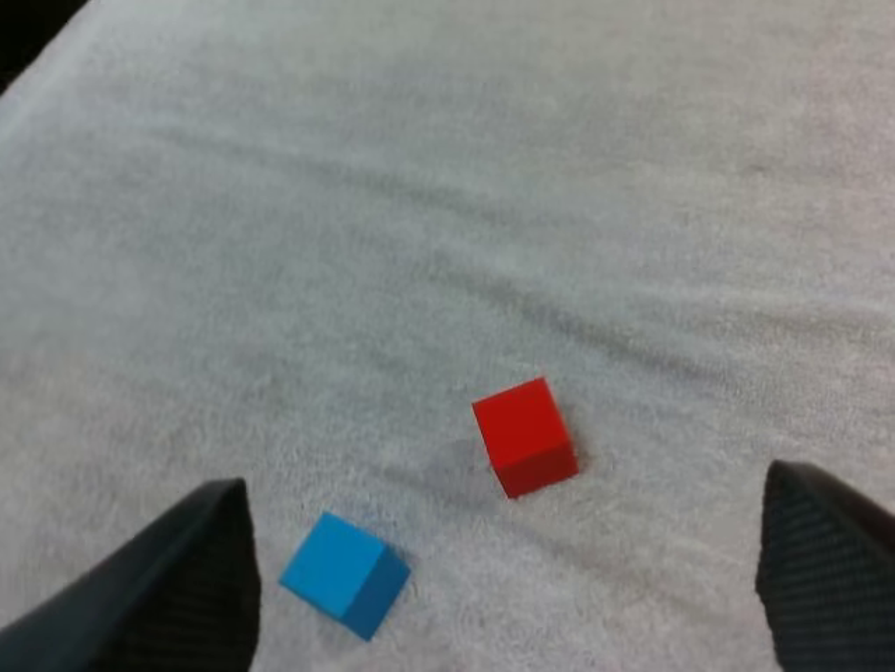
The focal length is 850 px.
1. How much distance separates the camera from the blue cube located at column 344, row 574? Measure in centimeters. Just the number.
38.3
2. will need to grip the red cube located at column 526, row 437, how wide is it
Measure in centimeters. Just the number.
3.9
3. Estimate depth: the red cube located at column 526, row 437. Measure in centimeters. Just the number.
40.1
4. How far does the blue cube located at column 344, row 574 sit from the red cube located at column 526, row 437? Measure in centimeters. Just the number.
10.4
